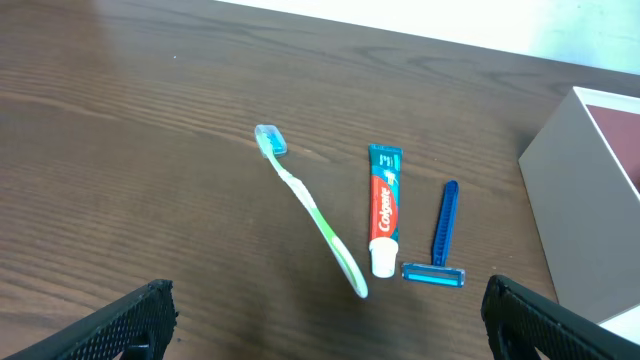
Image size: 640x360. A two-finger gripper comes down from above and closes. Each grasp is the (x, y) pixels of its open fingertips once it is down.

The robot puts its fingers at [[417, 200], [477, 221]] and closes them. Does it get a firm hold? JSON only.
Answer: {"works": true}

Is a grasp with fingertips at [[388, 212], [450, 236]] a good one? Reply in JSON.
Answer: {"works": false, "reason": "blocked"}

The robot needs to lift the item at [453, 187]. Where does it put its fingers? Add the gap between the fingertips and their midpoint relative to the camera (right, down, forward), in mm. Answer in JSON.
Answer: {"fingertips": [[422, 225], [464, 235]], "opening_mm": 36, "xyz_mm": [103, 42, 276]}

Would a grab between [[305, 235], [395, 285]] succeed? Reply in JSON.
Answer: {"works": false, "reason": "slips"}

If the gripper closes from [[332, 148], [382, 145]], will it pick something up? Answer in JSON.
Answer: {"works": false, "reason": "slips"}

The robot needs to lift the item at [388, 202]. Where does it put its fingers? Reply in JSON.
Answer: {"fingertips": [[356, 197], [407, 208]]}

